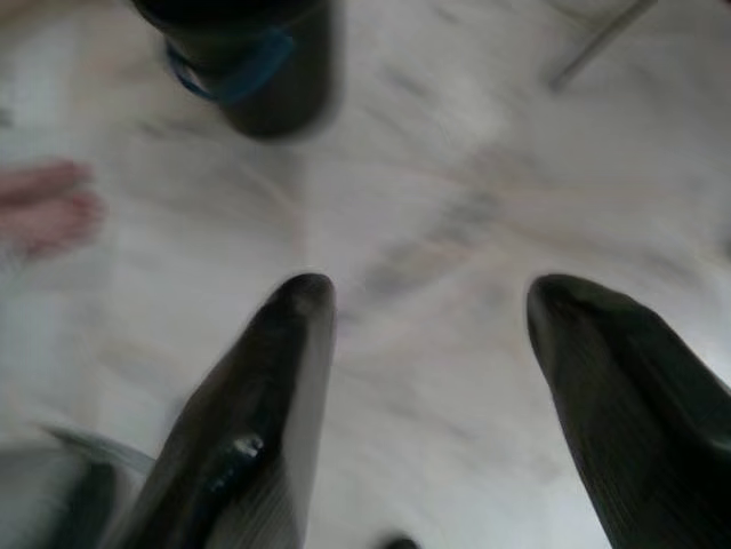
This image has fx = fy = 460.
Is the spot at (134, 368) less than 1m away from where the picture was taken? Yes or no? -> Yes
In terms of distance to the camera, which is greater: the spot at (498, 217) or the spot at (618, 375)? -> The spot at (498, 217)
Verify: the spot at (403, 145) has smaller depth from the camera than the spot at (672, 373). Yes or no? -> No
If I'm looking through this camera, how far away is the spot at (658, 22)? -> ~0.900m
